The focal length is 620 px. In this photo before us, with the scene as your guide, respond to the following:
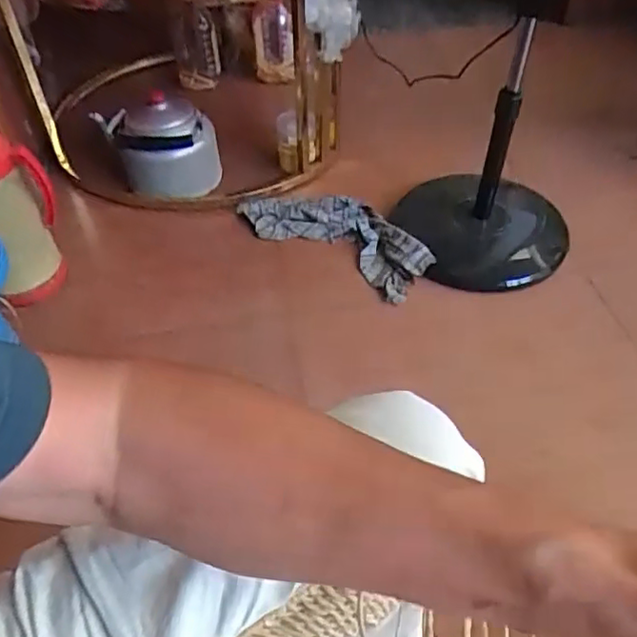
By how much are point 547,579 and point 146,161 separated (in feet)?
3.939

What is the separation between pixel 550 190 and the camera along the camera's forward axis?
1.369m

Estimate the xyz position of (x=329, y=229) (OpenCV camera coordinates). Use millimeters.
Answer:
(24, -182, 1279)

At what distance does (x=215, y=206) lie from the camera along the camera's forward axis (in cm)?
131.4

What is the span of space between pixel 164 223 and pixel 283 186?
0.874 feet

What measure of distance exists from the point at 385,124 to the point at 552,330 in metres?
0.609

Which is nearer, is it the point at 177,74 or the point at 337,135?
the point at 337,135

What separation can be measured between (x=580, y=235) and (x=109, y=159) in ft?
3.284

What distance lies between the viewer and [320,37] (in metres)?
1.120

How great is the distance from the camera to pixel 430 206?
131.4cm

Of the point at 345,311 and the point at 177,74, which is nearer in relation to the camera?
the point at 345,311

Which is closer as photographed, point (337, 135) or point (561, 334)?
point (561, 334)

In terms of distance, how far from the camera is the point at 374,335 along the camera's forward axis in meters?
1.210

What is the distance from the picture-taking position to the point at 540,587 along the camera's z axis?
0.817ft

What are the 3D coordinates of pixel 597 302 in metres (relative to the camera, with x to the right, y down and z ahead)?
(0.548, -0.032, 1.203)

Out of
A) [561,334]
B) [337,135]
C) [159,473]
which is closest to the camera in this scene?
[159,473]

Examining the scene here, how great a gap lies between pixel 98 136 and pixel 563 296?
3.376 feet

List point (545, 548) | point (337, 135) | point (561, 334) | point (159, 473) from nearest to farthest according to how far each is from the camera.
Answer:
point (545, 548) < point (159, 473) < point (561, 334) < point (337, 135)

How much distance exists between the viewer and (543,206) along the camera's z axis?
4.207 feet

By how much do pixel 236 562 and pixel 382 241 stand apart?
0.990 metres

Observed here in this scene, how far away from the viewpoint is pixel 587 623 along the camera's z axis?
0.801 feet

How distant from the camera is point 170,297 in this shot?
1347 mm

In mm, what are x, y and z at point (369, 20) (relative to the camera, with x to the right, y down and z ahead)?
(173, -1000, 2082)
